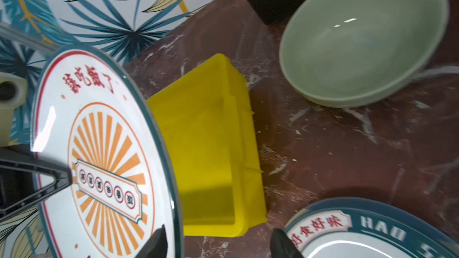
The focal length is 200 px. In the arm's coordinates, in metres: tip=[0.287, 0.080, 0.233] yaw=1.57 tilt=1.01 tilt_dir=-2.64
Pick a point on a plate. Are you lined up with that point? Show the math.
Plate: pixel (95, 132)
Where the gripper would land if lowered straight down: (310, 218)
Error right in the picture ≈ -0.102 m
Error up in the picture ≈ 0.067 m
Picture right, in the arm's axes = (cos(yaw), sin(yaw)) = (cos(1.57), sin(1.57)) = (0.001, 1.000)
Picture up, in the arm's axes = (-sin(yaw), cos(yaw)) = (-1.000, 0.001)
Move = error right × picture right + error up × picture up = -0.102 × (0.001, 1.000) + 0.067 × (-1.000, 0.001) = (-0.067, -0.102) m
New position = tip + move = (0.287, 0.080) + (-0.067, -0.102) = (0.220, -0.022) m
Distance to move = √((-0.067)² + (-0.102)²) = 0.122 m
Lined up (within 0.02 m)? 0.122 ≥ 0.02, so no
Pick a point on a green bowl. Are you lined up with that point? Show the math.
Green bowl: pixel (364, 32)
Where the gripper would land if lowered straight down: (310, 218)
Error right in the picture ≈ 0.105 m
Error up in the picture ≈ 0.221 m
Picture right, in the arm's axes = (cos(yaw), sin(yaw)) = (cos(1.57), sin(1.57)) = (0.001, 1.000)
Picture up, in the arm's axes = (-sin(yaw), cos(yaw)) = (-1.000, 0.001)
Move = error right × picture right + error up × picture up = 0.105 × (0.001, 1.000) + 0.221 × (-1.000, 0.001) = (-0.221, 0.105) m
New position = tip + move = (0.287, 0.080) + (-0.221, 0.105) = (0.066, 0.185) m
Distance to move = √((-0.221)² + 0.105²) = 0.245 m
Lined up (within 0.02 m)? 0.245 ≥ 0.02, so no
